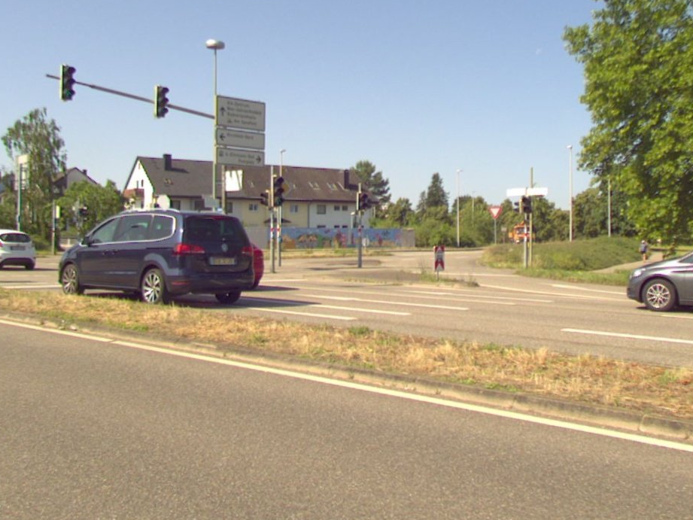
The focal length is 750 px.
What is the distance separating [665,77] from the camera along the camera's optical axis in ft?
95.3

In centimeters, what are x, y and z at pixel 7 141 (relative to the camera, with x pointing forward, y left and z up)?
(7029, 3176, 1081)

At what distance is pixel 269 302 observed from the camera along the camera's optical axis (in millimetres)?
15162

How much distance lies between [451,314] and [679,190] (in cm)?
2064

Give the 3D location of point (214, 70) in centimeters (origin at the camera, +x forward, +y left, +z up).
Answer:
(4305, 764, 1070)

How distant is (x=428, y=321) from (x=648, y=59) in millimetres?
21996

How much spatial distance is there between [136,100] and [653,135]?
19.7 m

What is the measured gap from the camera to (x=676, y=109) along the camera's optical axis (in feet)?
94.7

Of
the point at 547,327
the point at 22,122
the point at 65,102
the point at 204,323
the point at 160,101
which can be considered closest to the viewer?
the point at 204,323

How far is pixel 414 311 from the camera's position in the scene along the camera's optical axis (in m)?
13.7

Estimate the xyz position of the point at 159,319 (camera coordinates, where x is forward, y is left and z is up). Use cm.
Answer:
(1059, 261, -80)

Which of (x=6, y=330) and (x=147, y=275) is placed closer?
(x=6, y=330)

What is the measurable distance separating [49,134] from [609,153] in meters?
54.9

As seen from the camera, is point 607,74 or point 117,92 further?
point 607,74

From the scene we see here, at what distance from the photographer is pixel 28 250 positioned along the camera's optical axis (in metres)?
26.6

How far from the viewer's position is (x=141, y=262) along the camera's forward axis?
44.0 ft

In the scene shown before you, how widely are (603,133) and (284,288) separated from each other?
20274mm

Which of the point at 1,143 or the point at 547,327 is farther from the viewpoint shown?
the point at 1,143

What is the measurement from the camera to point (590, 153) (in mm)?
35355

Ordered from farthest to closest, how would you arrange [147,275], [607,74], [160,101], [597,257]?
1. [597,257]
2. [607,74]
3. [160,101]
4. [147,275]

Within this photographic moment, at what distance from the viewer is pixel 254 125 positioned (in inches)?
1217

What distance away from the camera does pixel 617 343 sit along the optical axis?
956cm

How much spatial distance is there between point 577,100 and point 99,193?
4541cm
